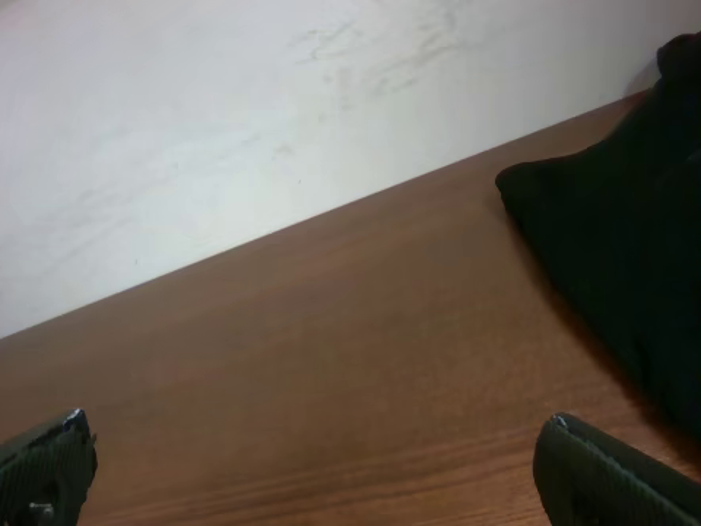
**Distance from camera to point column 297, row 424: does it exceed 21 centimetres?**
yes

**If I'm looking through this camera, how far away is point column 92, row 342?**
57.4 centimetres

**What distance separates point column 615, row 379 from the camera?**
28.0 centimetres

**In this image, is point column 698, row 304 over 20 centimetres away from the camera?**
yes

